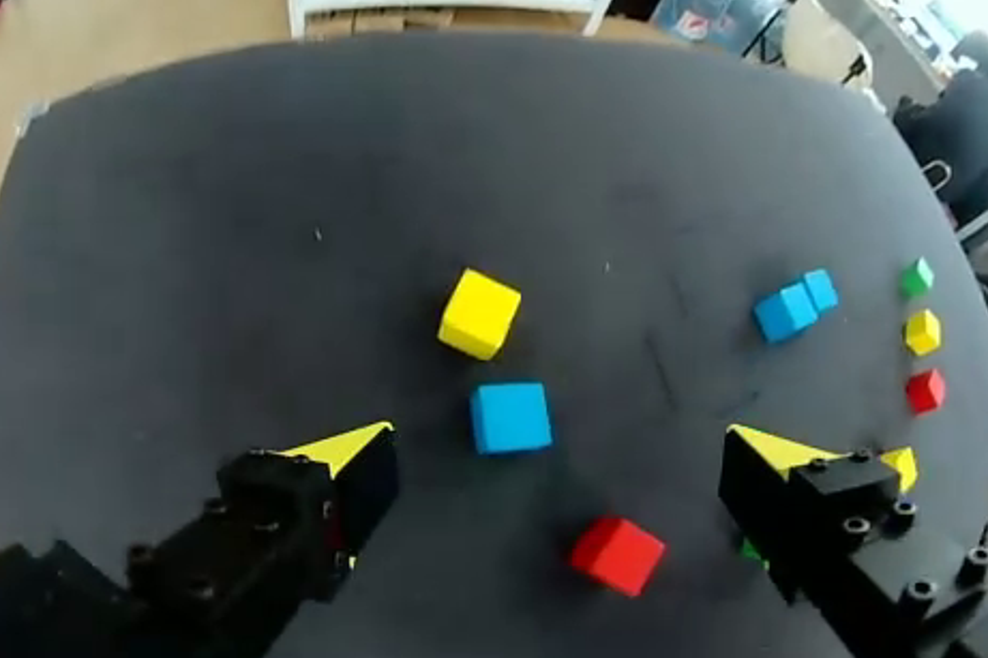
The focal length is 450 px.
Input: From where this photo was taken, how far away is the small blue cube at x=509, y=416? Roughly is fine.
Output: 8 inches
Input: From where this photo was taken, how far away is the yellow cube at x=478, y=311? Roughly is fine.
Output: 8 inches
Input: Tell me if the small blue cube at x=509, y=416 is wider than 2.4 inches.
Output: No
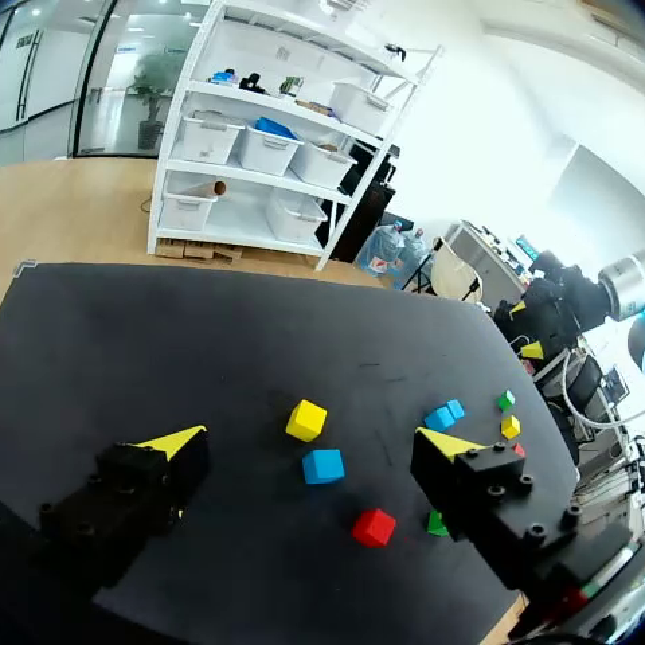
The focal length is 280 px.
Input: From where this photo was taken, how far away is the yellow cube? Roughly is fine.
Output: 11 inches
Input: Tell me if the yellow cube is wider than 0.68 inches.
Output: Yes
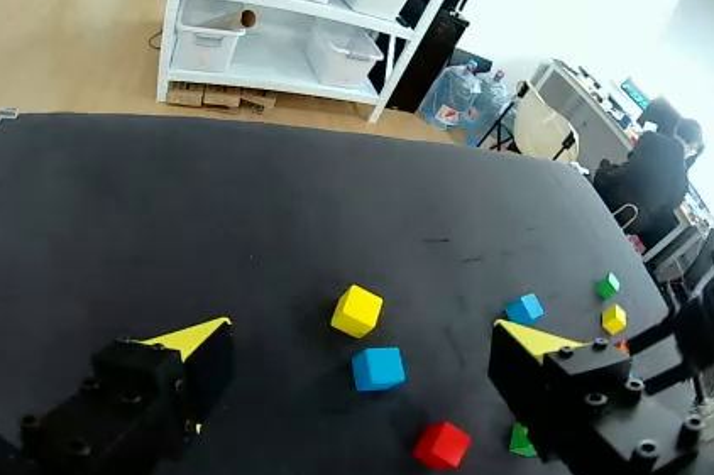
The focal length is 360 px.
Input: From where this photo was taken, how far away is the yellow cube? Roughly is fine.
Output: 11 inches
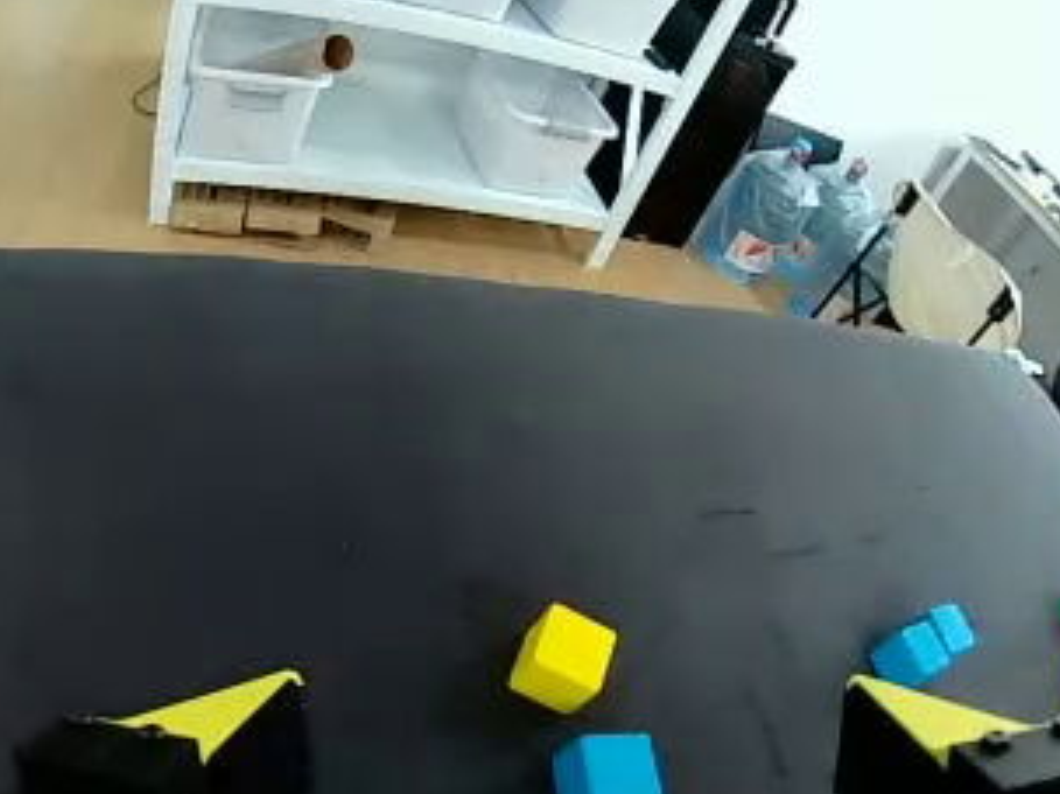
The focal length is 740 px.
Input: From where this photo was taken, how far away is the yellow cube? Roughly is fine.
Output: 11 inches
